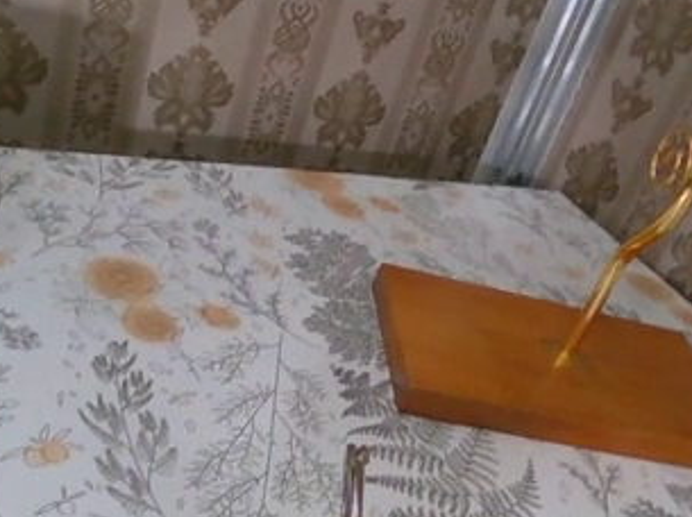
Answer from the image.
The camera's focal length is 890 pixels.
Give me the range from the camera to pixel <436, 397>. Don't use digits.
=> forty-four centimetres
Range to pixel <332, 234>? Don't use digits.
=> fifty-nine centimetres
I'm trying to figure out if pixel <246, 96> or pixel <488, 443> is closer to the camera. Which?
=> pixel <488, 443>
Tell me how far into the scene pixel <228, 495> sits, measured from the camera. Don't use digits.
=> thirty-six centimetres
From this vantage point, how far off is pixel <439, 55>? Don't use digits.
=> seventy-seven centimetres
i need the depth for pixel <198, 30>
Don't use digits.
=> sixty-six centimetres
Compute the norm of the vector from pixel <488, 443> to pixel <436, 397>. Don't use digits.
=> four centimetres
